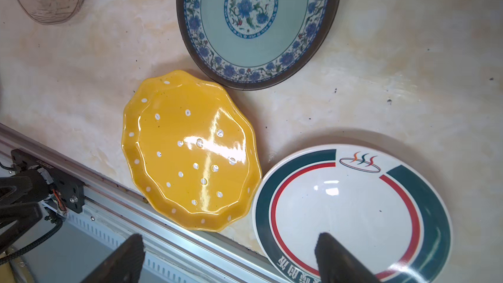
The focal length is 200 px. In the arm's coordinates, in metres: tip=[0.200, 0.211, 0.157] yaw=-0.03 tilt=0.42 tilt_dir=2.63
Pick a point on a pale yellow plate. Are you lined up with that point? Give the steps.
Pale yellow plate: pixel (188, 134)
Spot straight below the gripper: (274, 143)
Offset right in the picture ≈ -0.107 m
Offset up in the picture ≈ 0.002 m
Picture right, in the arm's axes = (cos(yaw), sin(yaw)) = (cos(-0.03), sin(-0.03)) = (1.000, -0.030)
Picture up, in the arm's axes = (-sin(yaw), cos(yaw)) = (0.030, 1.000)
Move = offset right * picture right + offset up * picture up = -0.107 * (1.000, -0.030) + 0.002 * (0.030, 1.000) = (-0.107, 0.005) m
Target = tip + move = (0.200, 0.211) + (-0.107, 0.005) = (0.093, 0.216) m
Distance to move = sqrt((-0.107)^2 + 0.005^2) = 0.107 m
Lined up (within 0.02 m)? 0.107 >= 0.02, so no
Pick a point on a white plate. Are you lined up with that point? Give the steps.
White plate: pixel (343, 190)
Spot straight below the gripper: (274, 143)
Offset right in the picture ≈ 0.074 m
Offset up in the picture ≈ -0.038 m
Picture right, in the arm's axes = (cos(yaw), sin(yaw)) = (cos(-0.03), sin(-0.03)) = (1.000, -0.030)
Picture up, in the arm's axes = (-sin(yaw), cos(yaw)) = (0.030, 1.000)
Move = offset right * picture right + offset up * picture up = 0.074 * (1.000, -0.030) + (-0.038) * (0.030, 1.000) = (0.073, -0.040) m
Target = tip + move = (0.200, 0.211) + (0.073, -0.040) = (0.273, 0.171) m
Distance to move = sqrt(0.073^2 + (-0.040)^2) = 0.083 m
Lined up (within 0.02 m)? 0.083 >= 0.02, so no
